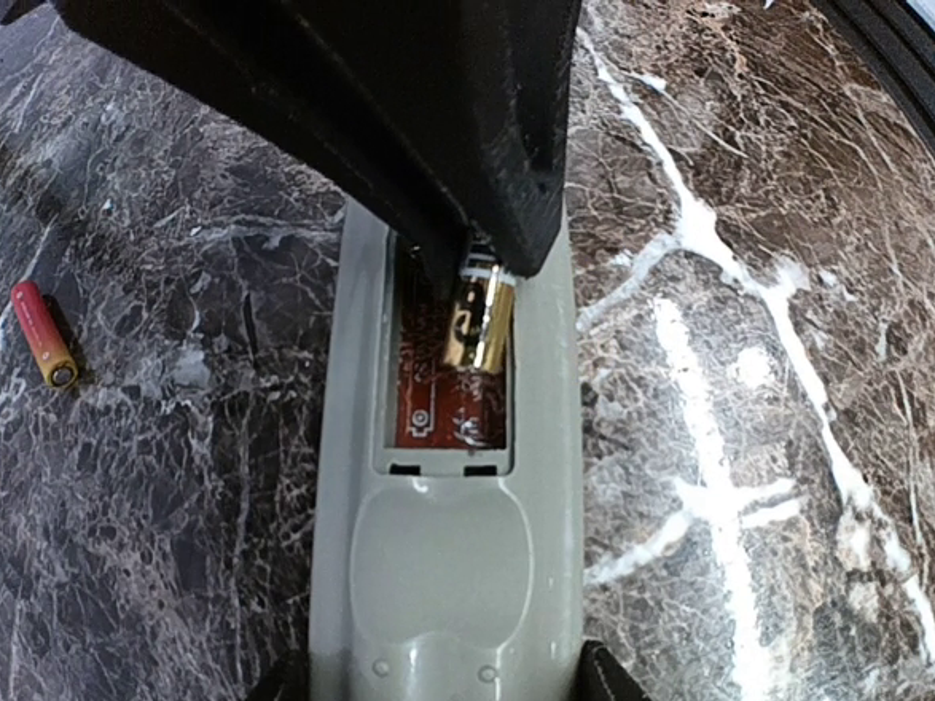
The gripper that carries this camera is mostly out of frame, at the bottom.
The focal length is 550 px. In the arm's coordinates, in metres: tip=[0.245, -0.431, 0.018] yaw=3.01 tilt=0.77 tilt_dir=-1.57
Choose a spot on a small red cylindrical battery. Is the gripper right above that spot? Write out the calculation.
Small red cylindrical battery: at (56, 365)
Going straight down, the gripper lands at: (444, 674)
Offset right in the image ≈ -0.104 m
Offset up in the image ≈ 0.068 m
Image right, in the arm's axes = (cos(yaw), sin(yaw)) = (cos(3.01), sin(3.01)) = (-0.991, 0.131)
Image up, in the arm's axes = (-sin(yaw), cos(yaw)) = (-0.131, -0.991)
Move = offset right · image right + offset up · image up = -0.104 · (-0.991, 0.131) + 0.068 · (-0.131, -0.991) = (0.094, -0.081) m
Target = tip + move = (0.245, -0.431) + (0.094, -0.081) = (0.339, -0.512) m
Length of the move = √(0.094² + (-0.081)²) = 0.124 m
Lined up (within 0.02 m)? 0.124 ≥ 0.02, so no
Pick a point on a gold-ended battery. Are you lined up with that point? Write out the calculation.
Gold-ended battery: at (485, 295)
Going straight down, the gripper lands at: (444, 674)
Offset right in the image ≈ 0.012 m
Offset up in the image ≈ 0.064 m
Image right, in the arm's axes = (cos(yaw), sin(yaw)) = (cos(3.01), sin(3.01)) = (-0.991, 0.131)
Image up, in the arm's axes = (-sin(yaw), cos(yaw)) = (-0.131, -0.991)
Move = offset right · image right + offset up · image up = 0.012 · (-0.991, 0.131) + 0.064 · (-0.131, -0.991) = (-0.020, -0.062) m
Target = tip + move = (0.245, -0.431) + (-0.020, -0.062) = (0.225, -0.493) m
Length of the move = √((-0.020)² + (-0.062)²) = 0.065 m
Lined up (within 0.02 m)? 0.065 ≥ 0.02, so no
